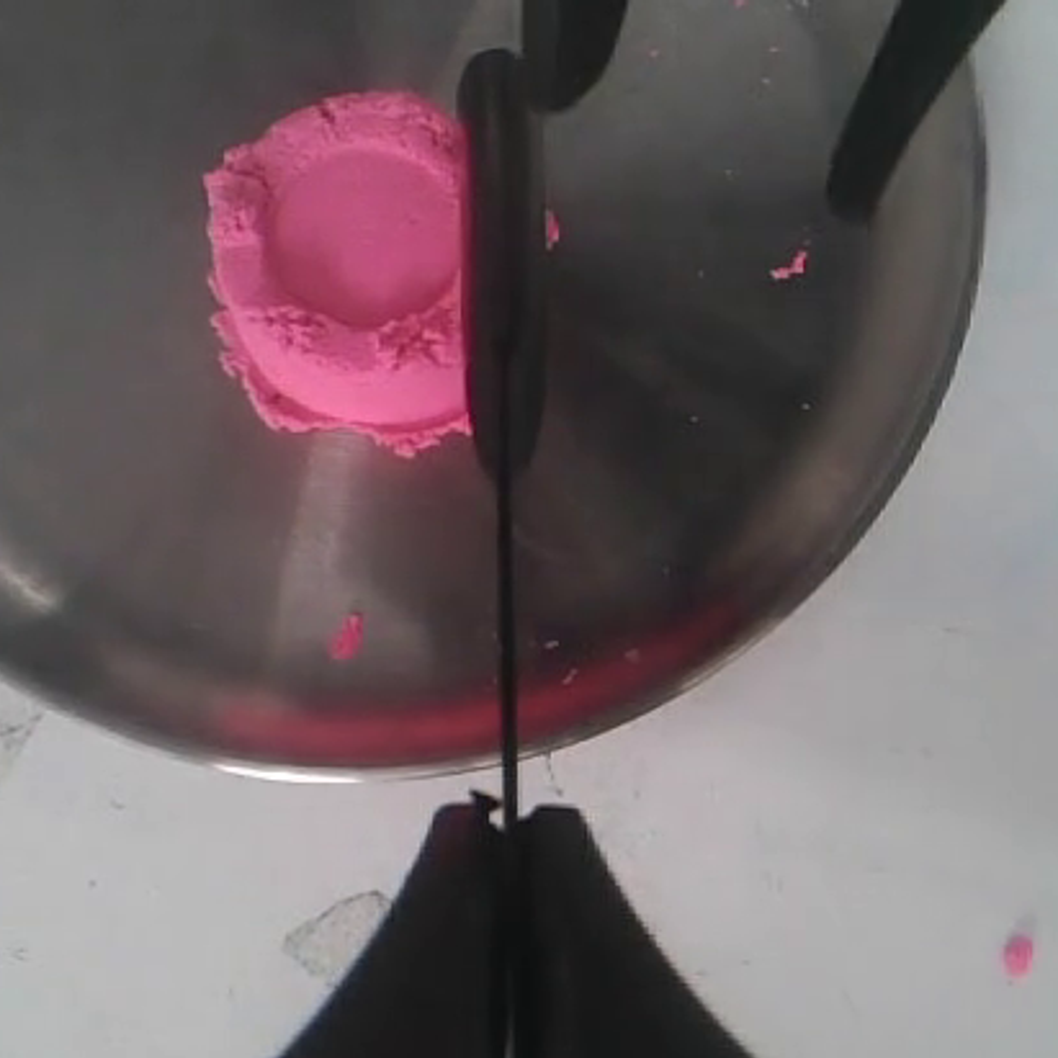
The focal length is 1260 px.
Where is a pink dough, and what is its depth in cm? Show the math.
Position in the image: (338, 207)
Opposite edges: (333, 96), (339, 426)
Span in the image = √((339 − 333)² + (426 − 96)²) = 330 px
Actual span ≈ 6.6 cm
Distance = focal length × actual span ÷ span in the image = 1260 × 6.6 ÷ 330 = 25.2 cm
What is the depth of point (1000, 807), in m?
0.255
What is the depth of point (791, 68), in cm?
27.9
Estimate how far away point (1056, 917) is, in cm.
25.1
